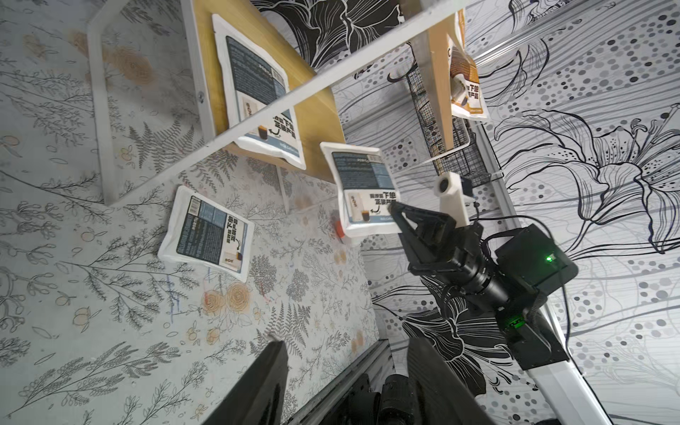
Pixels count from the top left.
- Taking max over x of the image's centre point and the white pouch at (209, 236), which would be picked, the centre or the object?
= the centre
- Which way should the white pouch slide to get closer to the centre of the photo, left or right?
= right
